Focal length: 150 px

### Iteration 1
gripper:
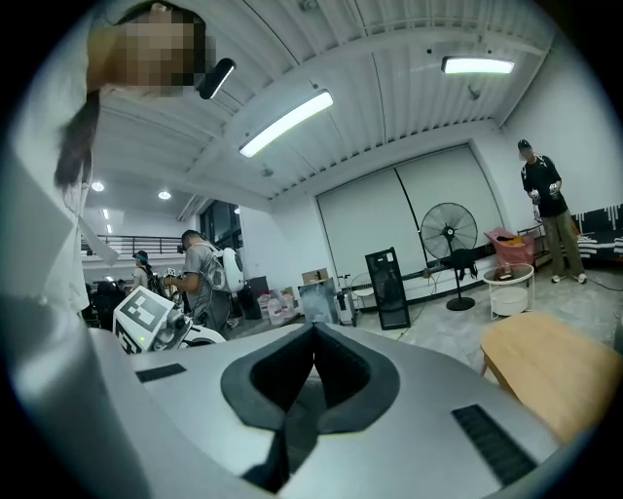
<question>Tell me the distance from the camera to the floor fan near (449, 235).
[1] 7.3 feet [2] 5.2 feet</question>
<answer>2</answer>
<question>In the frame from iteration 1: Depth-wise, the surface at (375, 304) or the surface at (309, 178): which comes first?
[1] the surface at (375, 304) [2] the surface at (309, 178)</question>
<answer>1</answer>

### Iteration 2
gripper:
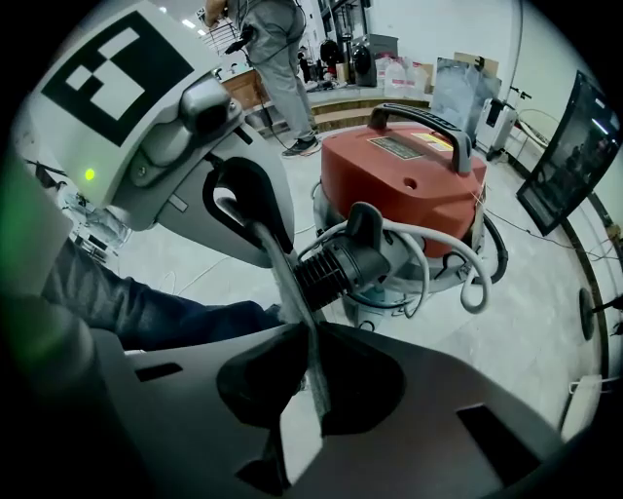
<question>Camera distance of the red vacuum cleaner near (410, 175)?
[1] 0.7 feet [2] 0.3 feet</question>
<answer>2</answer>
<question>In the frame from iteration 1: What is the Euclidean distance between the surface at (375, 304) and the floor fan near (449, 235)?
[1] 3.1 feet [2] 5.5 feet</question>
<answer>2</answer>
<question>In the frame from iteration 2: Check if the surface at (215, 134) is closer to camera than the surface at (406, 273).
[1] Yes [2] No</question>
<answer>1</answer>
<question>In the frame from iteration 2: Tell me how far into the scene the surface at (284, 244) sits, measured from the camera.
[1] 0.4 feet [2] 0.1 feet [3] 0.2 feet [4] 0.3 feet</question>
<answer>1</answer>
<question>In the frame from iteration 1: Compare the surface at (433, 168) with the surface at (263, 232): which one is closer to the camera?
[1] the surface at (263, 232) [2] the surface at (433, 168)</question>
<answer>2</answer>
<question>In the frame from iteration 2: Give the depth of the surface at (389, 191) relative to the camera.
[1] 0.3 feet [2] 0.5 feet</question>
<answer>1</answer>
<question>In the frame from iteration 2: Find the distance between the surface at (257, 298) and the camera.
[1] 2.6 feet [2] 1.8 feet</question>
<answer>2</answer>
